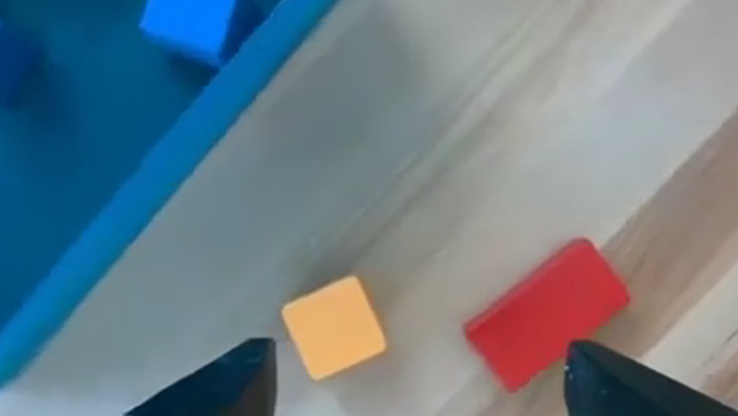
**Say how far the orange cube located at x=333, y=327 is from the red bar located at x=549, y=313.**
The distance is about 83 millimetres.

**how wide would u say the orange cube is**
Roughly 31 millimetres.

